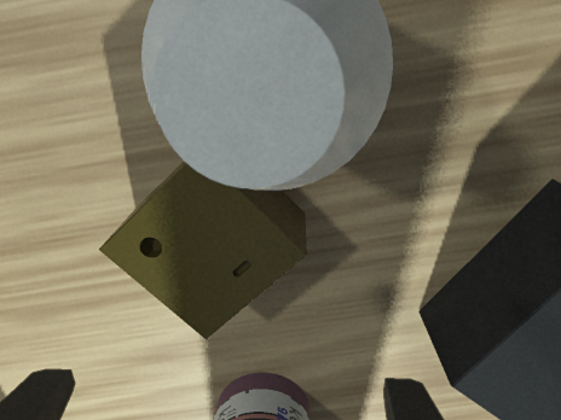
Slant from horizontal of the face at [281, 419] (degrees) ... 90°
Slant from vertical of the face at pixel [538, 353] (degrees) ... 90°
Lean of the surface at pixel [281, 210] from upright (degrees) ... 0°
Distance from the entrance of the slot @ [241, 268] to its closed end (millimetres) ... 3 millimetres
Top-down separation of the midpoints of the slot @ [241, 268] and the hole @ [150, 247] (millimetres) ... 41 millimetres
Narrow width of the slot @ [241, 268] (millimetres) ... 4 millimetres
